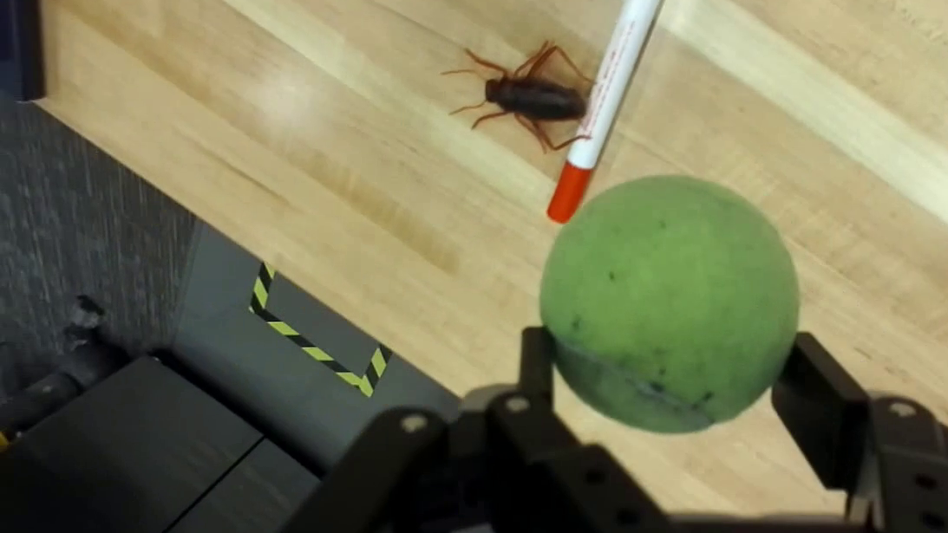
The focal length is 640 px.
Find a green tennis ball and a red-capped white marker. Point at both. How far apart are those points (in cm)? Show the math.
Green tennis ball: at (669, 289), depth: about 13.6 cm
Red-capped white marker: at (607, 97), depth: about 32.0 cm
Offset in the image plane: about 10.0 cm
Depth offset = 32.0 - 13.6 = 18.4 cm
Distance = sqrt(offset in the image plane^2 + depth offset^2) = sqrt(10.0^2 + 18.4^2) = 20.9 cm
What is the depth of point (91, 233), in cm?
207.0
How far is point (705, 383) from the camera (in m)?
0.137
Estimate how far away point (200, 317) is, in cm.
209.4
